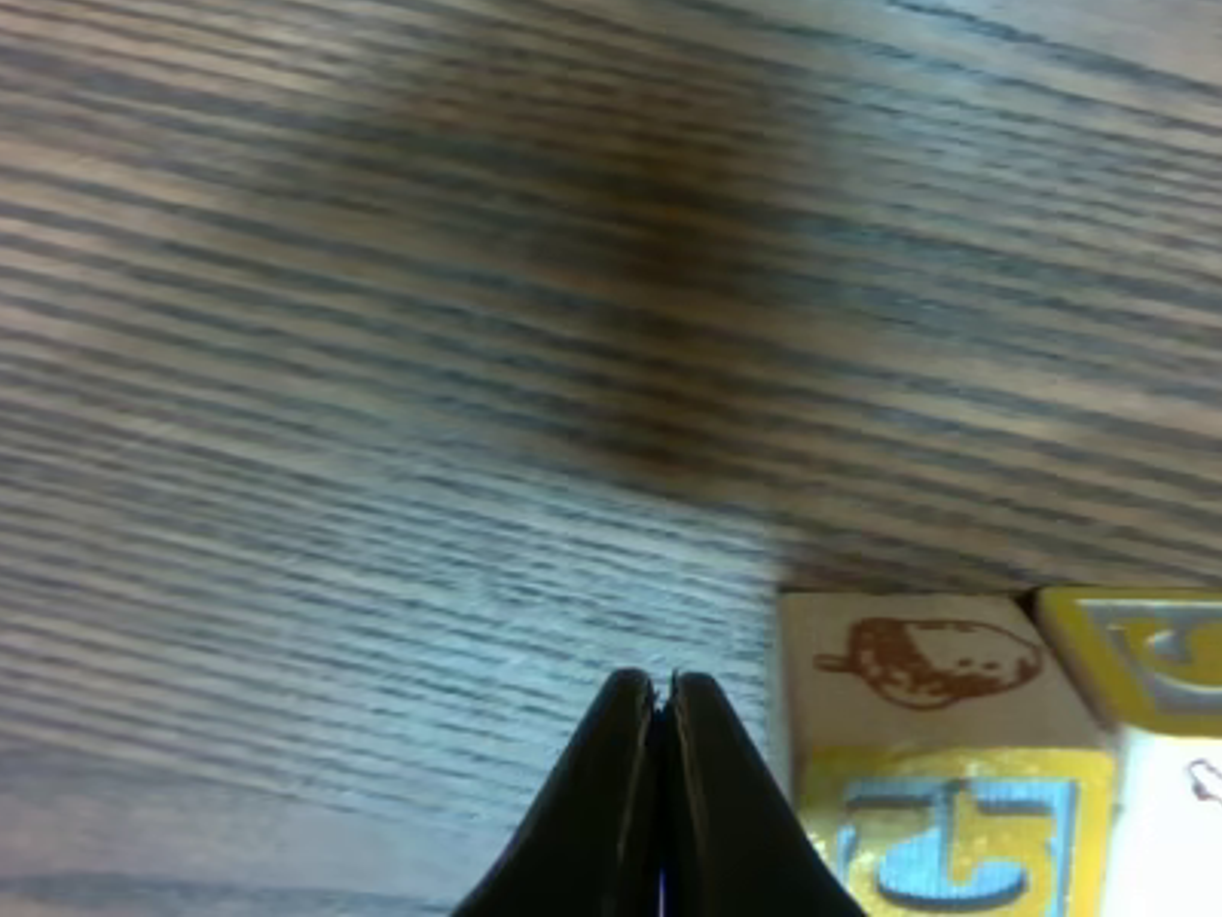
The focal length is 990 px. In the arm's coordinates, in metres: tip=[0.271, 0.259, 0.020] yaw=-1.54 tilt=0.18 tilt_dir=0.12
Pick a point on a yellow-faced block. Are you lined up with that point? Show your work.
Yellow-faced block: pixel (954, 762)
Spot straight below the gripper: (660, 590)
Error right in the image ≈ 0.028 m
Error up in the image ≈ -0.001 m
Image right, in the arm's axes = (cos(yaw), sin(yaw)) = (cos(-1.54), sin(-1.54)) = (0.031, -1.000)
Image up, in the arm's axes = (-sin(yaw), cos(yaw)) = (1.000, 0.031)
Move = error right × image right + error up × image up = 0.028 × (0.031, -1.000) + (-0.001) × (1.000, 0.031) = (0.000, -0.028) m
Target = tip + move = (0.271, 0.259) + (0.000, -0.028) = (0.271, 0.231) m
Distance to move = √(0.000² + (-0.028)²) = 0.028 m
Lined up (within 0.02 m)? 0.028 ≥ 0.02, so no
